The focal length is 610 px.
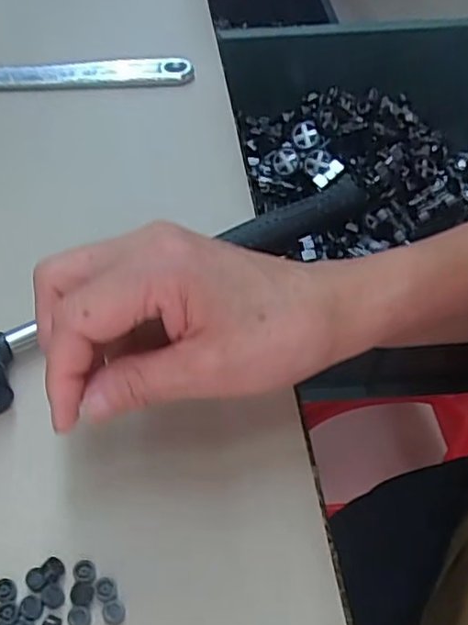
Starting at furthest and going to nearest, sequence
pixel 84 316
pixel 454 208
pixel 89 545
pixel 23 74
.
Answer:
pixel 454 208 → pixel 23 74 → pixel 89 545 → pixel 84 316

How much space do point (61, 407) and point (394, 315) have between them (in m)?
0.137

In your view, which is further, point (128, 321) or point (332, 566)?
point (332, 566)

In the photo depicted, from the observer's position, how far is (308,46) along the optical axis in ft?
2.238

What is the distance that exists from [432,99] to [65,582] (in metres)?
0.664

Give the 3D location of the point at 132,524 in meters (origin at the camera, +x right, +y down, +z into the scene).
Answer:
(-0.043, 0.091, 0.250)

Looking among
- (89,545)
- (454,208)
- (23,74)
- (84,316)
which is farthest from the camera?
(454,208)

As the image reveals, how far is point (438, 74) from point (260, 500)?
23.13 inches

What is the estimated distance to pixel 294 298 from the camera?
0.773 feet

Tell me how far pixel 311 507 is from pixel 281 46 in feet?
1.790

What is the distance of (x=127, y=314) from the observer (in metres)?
0.220

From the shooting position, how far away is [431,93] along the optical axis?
725mm

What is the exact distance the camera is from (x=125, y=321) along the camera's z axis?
0.727 feet

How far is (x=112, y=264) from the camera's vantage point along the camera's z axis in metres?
0.231

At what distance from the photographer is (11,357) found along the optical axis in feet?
0.959

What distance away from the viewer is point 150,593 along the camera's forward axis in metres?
0.231

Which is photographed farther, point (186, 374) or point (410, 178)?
point (410, 178)

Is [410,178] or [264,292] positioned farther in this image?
[410,178]

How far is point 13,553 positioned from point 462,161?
28.17 inches

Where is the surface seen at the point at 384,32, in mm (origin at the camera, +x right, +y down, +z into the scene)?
(145, -272, 672)

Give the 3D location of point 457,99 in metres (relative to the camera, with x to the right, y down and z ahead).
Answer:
(0.241, -0.228, 0.742)

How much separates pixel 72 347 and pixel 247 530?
0.357 feet

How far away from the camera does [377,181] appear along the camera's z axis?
58.7 centimetres
